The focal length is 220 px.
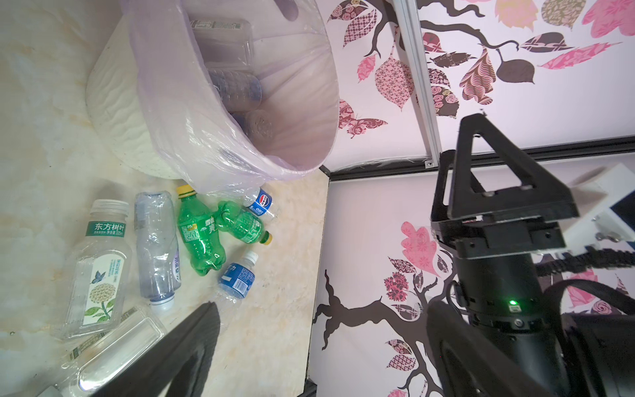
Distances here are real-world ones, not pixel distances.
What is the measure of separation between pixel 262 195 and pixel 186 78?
380mm

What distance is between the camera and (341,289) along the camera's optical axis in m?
0.83

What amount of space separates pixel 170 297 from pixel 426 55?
0.64m

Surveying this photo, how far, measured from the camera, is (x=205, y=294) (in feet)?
1.51

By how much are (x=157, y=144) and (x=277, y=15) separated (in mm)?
266

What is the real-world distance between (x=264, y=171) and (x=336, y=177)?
0.78 meters

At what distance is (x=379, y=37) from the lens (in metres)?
0.44

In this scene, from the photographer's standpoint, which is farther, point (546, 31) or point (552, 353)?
point (546, 31)

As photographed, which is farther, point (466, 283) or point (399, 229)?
point (399, 229)

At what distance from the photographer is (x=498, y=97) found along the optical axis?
516mm

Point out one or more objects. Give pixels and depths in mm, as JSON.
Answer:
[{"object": "pink bag", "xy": [154, 86], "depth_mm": 187}]

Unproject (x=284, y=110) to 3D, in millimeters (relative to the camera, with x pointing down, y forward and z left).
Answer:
(-140, 423, 69)

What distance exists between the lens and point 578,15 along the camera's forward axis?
35.1cm

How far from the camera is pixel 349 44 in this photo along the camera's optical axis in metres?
0.47

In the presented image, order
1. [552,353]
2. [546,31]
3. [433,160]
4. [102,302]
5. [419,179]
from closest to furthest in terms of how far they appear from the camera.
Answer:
[552,353] → [102,302] → [546,31] → [433,160] → [419,179]

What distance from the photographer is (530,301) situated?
16.7cm

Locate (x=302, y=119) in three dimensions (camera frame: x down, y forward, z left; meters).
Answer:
(-0.117, 0.401, 0.034)

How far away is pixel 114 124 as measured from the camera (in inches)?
11.37
